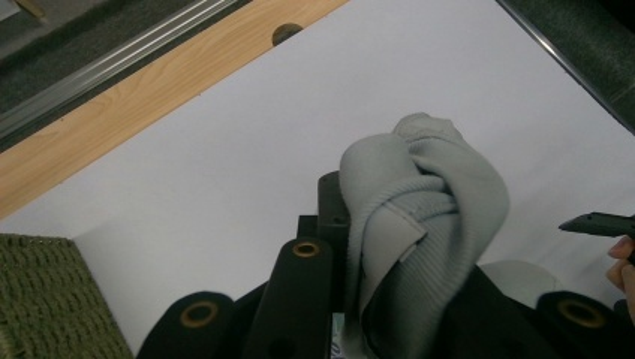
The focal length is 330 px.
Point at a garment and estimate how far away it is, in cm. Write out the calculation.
Location: (424, 190)
Edge pixels: (349, 238), (493, 234)
Span in the image = √((493 - 349)² + (238 - 234)²) = 144 px
Real span ≈ 3.1 cm
Depth = focal length · real span / span in the image = 330 · 3.1 / 144 = 7.1 cm
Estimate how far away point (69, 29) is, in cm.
112.6
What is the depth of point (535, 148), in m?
0.378
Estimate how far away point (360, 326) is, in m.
0.083
